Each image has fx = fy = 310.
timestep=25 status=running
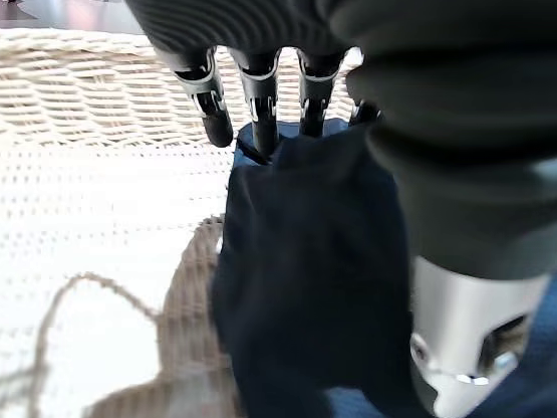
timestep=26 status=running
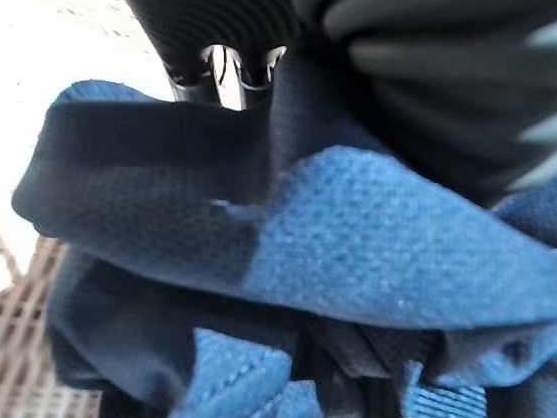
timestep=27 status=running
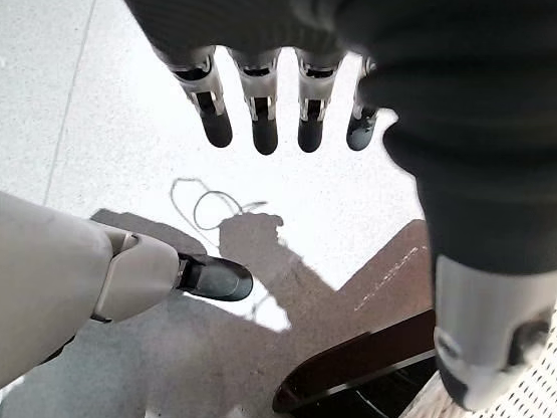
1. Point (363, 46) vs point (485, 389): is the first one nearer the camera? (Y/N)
Y
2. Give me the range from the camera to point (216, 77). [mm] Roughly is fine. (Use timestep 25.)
Point (216, 77) sits about 137 mm away.
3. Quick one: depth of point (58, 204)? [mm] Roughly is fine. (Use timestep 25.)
Approximately 205 mm.
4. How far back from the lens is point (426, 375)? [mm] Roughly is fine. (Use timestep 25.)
Looks like 88 mm.
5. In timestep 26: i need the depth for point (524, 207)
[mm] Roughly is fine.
I'd estimate 66 mm.
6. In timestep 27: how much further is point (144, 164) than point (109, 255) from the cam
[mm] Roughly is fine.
By about 303 mm.
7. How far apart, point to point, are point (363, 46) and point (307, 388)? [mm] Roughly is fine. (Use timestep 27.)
493 mm
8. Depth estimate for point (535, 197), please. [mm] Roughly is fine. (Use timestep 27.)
Close to 57 mm.
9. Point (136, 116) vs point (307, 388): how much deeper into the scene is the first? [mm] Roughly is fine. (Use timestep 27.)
Approximately 88 mm.
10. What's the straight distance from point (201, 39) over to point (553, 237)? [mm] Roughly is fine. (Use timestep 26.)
My estimate is 90 mm.
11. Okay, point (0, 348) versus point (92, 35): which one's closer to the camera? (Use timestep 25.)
The nearer one is point (0, 348).
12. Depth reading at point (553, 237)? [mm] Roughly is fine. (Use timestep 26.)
That's 65 mm.
